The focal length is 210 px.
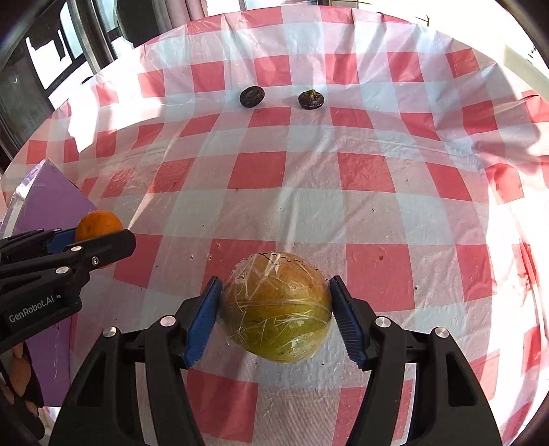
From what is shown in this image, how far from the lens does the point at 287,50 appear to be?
0.24 m

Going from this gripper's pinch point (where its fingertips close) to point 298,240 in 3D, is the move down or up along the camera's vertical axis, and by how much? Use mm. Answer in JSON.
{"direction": "up", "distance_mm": 27}

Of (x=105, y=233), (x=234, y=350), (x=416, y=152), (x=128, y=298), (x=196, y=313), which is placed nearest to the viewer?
(x=196, y=313)

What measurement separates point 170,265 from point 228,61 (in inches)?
12.14

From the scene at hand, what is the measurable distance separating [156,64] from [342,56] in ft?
0.99

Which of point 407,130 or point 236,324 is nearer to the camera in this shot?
point 236,324

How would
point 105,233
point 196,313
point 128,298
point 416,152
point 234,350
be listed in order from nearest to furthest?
point 196,313, point 105,233, point 234,350, point 128,298, point 416,152

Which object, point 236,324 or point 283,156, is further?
point 283,156

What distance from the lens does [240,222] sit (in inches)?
7.31

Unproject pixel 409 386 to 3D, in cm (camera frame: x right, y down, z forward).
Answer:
(9.8, 11.6, 9.8)

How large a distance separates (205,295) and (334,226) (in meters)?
0.12

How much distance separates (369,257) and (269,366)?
0.11m

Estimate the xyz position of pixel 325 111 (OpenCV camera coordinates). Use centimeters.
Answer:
(7.2, -16.8, 26.5)

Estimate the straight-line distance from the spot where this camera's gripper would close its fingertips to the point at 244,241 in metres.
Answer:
0.06

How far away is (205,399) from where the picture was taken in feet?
0.37

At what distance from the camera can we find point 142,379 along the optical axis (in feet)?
0.39

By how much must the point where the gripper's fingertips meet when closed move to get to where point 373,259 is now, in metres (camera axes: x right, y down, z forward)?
(0.076, -0.012, 0.024)

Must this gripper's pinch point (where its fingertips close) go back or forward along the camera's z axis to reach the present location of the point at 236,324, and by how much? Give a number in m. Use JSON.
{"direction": "back", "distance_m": 0.039}

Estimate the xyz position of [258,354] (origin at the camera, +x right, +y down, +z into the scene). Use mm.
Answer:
(-8, 62, 90)

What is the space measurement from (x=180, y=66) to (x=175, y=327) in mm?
373

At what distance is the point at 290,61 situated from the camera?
0.834 ft

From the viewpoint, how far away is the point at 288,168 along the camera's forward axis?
0.21 meters

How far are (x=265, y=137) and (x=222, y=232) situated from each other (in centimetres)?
13.7

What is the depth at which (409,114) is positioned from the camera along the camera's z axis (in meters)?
0.24

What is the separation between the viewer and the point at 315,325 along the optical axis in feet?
0.30

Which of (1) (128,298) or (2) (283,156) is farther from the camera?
(2) (283,156)

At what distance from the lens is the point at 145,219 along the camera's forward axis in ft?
0.67
